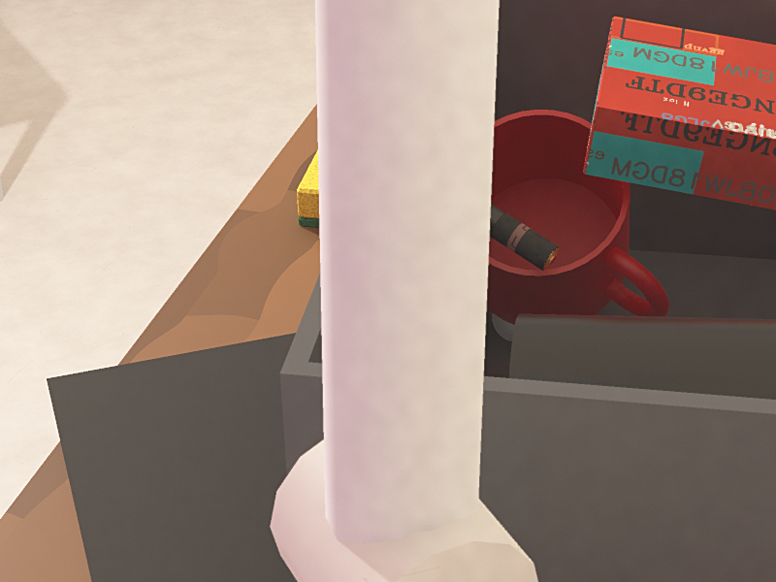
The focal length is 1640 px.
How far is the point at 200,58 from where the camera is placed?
3165 millimetres

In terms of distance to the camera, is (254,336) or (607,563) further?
(254,336)

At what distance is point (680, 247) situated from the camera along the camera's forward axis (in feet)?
3.238

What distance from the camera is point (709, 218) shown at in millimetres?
973

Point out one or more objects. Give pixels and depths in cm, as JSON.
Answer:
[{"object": "mug", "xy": [565, 217], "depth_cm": 90.4}]

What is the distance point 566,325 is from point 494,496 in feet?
0.311

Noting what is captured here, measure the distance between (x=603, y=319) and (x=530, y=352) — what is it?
0.037 m

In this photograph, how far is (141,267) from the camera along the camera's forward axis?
2.503 m

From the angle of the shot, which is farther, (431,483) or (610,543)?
(610,543)

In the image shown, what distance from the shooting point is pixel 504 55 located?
94.1cm

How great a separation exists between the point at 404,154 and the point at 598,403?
18.7 cm

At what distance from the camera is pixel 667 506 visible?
59.9 cm

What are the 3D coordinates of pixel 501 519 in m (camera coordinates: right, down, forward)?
(0.042, 0.086, 0.615)

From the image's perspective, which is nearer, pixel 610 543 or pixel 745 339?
pixel 610 543

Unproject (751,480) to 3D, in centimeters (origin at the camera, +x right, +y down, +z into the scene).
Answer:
(13.0, 6.8, 58.6)

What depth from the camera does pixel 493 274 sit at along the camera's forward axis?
2.718 feet

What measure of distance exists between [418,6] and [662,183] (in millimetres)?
411

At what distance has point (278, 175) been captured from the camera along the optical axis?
3.591ft
